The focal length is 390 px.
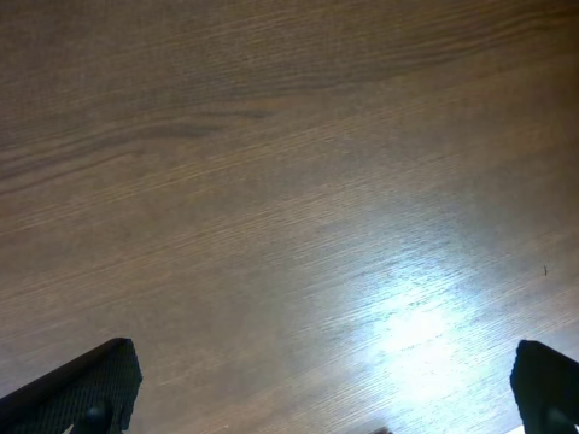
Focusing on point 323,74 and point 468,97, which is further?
point 468,97

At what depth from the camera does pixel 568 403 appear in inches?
2.74

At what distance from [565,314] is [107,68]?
0.471 m

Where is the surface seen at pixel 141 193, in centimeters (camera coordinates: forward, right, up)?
(30.4, -11.1, 1.8)

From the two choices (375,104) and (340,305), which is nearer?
(375,104)

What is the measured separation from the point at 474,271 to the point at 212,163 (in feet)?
0.841

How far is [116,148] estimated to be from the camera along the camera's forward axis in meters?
0.297

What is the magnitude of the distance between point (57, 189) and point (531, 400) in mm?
313

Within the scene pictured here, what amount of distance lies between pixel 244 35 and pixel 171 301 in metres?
0.214

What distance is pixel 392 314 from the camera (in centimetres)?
35.0

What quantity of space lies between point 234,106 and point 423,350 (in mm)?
276

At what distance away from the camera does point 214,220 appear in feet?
1.033

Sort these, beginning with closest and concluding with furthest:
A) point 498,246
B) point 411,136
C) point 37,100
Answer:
point 37,100 → point 411,136 → point 498,246

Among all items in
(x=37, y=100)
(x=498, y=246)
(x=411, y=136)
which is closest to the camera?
(x=37, y=100)

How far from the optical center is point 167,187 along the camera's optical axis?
30.6 cm

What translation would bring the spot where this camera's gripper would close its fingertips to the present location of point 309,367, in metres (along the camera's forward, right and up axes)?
(0.251, 0.011, -0.098)

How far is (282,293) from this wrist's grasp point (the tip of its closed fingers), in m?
0.240

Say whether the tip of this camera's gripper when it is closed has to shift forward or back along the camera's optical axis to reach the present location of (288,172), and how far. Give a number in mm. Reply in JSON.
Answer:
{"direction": "forward", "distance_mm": 223}

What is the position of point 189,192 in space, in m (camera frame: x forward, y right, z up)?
(0.309, -0.076, 0.019)

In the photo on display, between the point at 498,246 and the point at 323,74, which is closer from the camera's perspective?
the point at 323,74

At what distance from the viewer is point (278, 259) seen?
0.327 m

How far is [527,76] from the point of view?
336mm

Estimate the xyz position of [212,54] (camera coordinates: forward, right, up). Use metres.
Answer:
(0.297, -0.057, 0.121)

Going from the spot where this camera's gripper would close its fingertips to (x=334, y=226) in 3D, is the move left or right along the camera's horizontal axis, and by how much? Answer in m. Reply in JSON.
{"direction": "right", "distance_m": 0.031}

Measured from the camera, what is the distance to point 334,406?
13.99 inches

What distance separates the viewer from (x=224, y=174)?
31.1cm

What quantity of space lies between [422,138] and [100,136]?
254 millimetres
